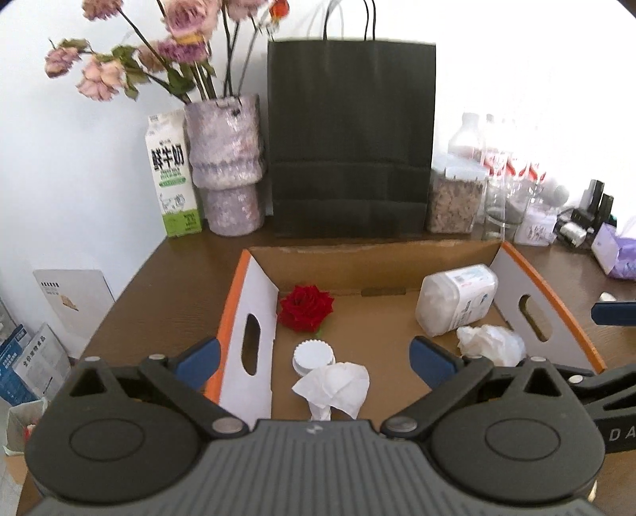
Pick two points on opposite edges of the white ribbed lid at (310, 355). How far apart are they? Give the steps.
True size: about 4.0 cm
Edge pixels: (292, 363), (330, 347)
Size in the image = sqrt((330 - 292)^2 + (363 - 347)^2) = 41 px
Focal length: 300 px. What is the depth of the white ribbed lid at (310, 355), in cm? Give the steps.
Depth = focal length * true size / size in the image = 300 * 4.0 / 41 = 29.3 cm
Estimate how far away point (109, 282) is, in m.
0.732
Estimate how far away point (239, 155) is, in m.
0.426
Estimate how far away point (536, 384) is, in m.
0.072
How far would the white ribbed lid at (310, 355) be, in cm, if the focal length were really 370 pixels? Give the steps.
Depth = focal length * true size / size in the image = 370 * 4.0 / 41 = 36.1 cm
